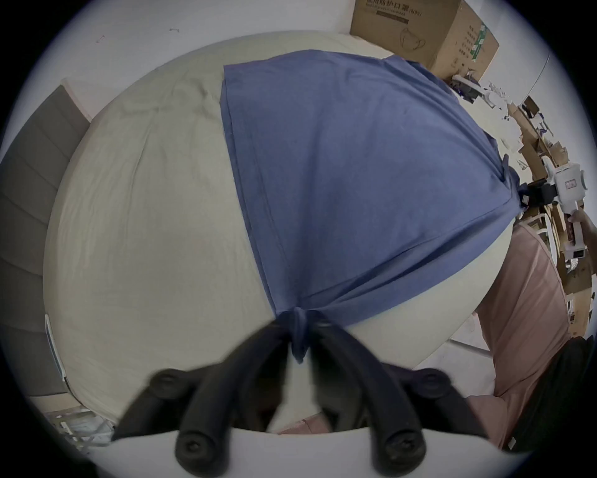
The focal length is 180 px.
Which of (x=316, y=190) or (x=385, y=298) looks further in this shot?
(x=316, y=190)

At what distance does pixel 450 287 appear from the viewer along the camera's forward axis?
13.3 centimetres

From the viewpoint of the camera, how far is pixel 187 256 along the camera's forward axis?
0.438ft

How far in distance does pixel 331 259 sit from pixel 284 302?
48 millimetres

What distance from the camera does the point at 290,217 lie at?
0.14 metres

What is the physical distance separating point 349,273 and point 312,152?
119 millimetres

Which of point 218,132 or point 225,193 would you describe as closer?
point 225,193

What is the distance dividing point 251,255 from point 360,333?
10.7cm

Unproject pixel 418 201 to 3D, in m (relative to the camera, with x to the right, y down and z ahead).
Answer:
(0.122, -0.040, 0.152)

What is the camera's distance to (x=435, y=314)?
127 millimetres

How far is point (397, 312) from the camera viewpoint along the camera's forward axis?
127 mm

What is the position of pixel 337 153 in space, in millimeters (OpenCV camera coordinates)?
(40, -88, 164)

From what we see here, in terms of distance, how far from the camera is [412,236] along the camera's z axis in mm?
141

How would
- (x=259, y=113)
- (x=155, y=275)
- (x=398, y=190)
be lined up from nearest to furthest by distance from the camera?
(x=155, y=275) < (x=398, y=190) < (x=259, y=113)

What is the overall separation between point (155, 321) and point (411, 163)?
314mm

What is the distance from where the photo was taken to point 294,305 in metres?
0.12

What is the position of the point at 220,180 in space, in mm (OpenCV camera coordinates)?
(-75, -57, 154)

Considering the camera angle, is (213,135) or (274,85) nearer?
(213,135)

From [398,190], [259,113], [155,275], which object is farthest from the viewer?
[259,113]

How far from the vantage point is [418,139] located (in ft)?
0.59

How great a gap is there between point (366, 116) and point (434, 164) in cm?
10.9

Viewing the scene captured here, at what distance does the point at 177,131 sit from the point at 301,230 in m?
0.23

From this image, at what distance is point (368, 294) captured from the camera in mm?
128
